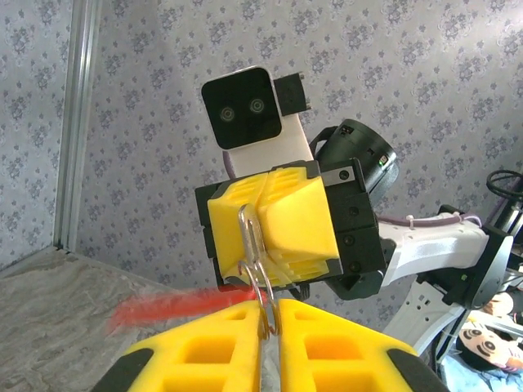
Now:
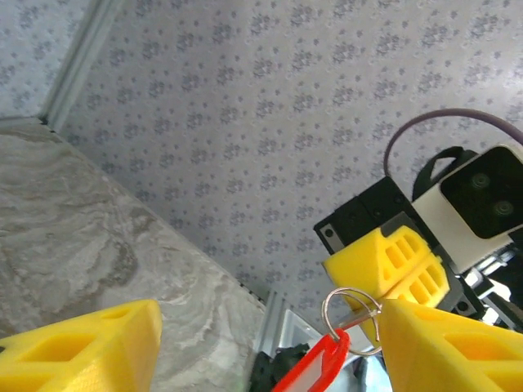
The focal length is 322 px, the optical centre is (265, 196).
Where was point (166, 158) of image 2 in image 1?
[171, 237]
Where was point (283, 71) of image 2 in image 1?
hidden
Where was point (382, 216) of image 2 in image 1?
moved
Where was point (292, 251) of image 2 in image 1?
hidden
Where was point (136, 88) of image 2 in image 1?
[124, 187]
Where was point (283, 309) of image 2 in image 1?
hidden
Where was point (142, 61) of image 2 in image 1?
[121, 163]
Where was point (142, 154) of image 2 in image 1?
[150, 242]
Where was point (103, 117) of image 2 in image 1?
[106, 223]
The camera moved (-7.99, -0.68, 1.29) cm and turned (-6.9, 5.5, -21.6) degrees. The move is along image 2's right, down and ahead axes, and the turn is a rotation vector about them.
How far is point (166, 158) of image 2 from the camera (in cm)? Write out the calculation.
In image 1: (171, 237)
Lens distortion: small
Corrected for the turn = (171, 237) rotated by (6.9, -5.5, 21.6) degrees = (136, 155)
Shift in x = 136 − 166 = -30 px
Pixels from centre = 136 − 265 = -129 px
Depth = (focal length × move right − pixels from centre × move ahead) / shift = (322 × (-7.99) − (-129) × 1.29) / (-30) = (-2572.78 − (-166.41)) / (-30) = -2406.37 / (-30) = 80.2 cm
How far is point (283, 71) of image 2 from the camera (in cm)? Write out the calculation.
In image 1: hidden, so can't triangulate
Depth by eye ≈ 69.8 cm
